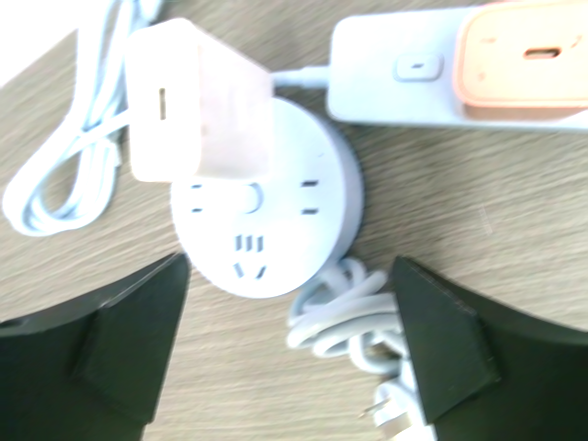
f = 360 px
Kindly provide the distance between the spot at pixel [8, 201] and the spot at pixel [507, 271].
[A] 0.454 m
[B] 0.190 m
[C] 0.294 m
C
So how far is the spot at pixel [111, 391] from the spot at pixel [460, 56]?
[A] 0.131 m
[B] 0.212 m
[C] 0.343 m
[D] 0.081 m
A
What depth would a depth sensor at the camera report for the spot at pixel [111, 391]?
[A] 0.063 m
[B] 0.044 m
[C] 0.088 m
C
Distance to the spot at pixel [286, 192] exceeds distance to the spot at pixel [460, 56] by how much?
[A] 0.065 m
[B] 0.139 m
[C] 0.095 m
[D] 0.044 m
A
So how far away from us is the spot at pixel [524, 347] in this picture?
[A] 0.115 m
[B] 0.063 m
B
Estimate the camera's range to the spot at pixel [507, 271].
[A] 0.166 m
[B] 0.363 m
A
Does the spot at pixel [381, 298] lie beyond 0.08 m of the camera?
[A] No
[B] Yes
B
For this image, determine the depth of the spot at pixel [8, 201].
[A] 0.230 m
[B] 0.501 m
A
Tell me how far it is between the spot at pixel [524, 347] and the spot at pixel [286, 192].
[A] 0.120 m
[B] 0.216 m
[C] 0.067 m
A
